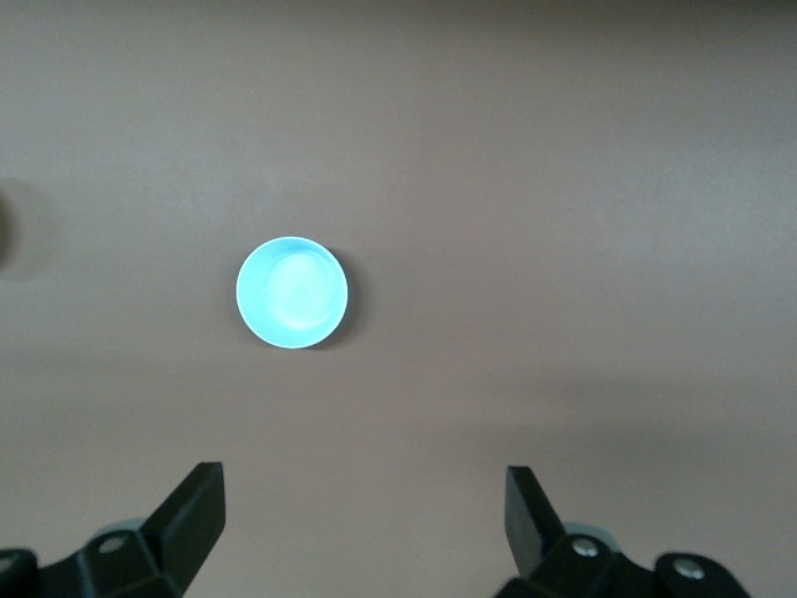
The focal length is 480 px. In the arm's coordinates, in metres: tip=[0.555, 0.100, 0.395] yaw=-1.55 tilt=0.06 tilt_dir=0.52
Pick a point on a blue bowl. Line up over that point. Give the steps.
Blue bowl: pixel (292, 289)
Where the gripper would land: (399, 330)
Gap right in the picture ~ -0.123 m
Gap up in the picture ~ 0.050 m
Picture right, in the arm's axes = (cos(yaw), sin(yaw)) = (cos(-1.55), sin(-1.55)) = (0.021, -1.000)
Picture up, in the arm's axes = (-sin(yaw), cos(yaw)) = (1.000, 0.021)
Move = gap right * picture right + gap up * picture up = -0.123 * (0.021, -1.000) + 0.050 * (1.000, 0.021) = (0.047, 0.124) m
New position = tip + move = (0.555, 0.100) + (0.047, 0.124) = (0.602, 0.224) m
Length of the move = sqrt(0.047**2 + 0.124**2) = 0.133 m
Lined up to begin with (within 0.02 m)? 0.133 >= 0.02, so no
